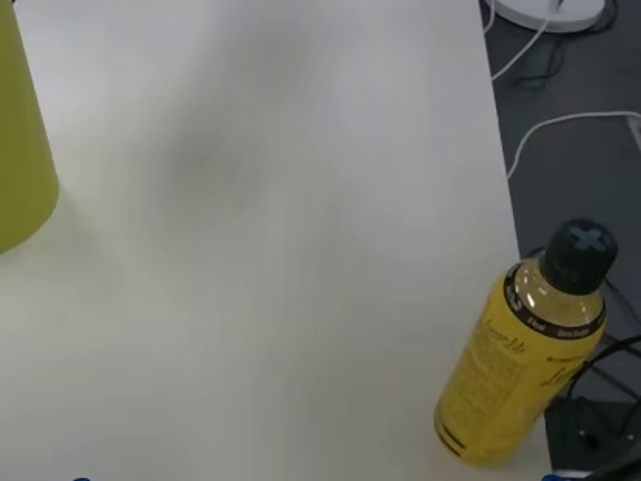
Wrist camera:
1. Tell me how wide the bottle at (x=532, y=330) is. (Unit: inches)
The estimated width of the bottle at (x=532, y=330) is 2.3 inches.
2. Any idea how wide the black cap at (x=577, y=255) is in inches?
To fit around the black cap at (x=577, y=255), the fingers should spread 1.2 inches.
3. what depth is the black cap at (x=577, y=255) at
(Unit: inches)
The scene depth at the black cap at (x=577, y=255) is 11.1 inches.
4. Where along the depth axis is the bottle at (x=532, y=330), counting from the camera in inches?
The bottle at (x=532, y=330) is at a depth of 12.1 inches.
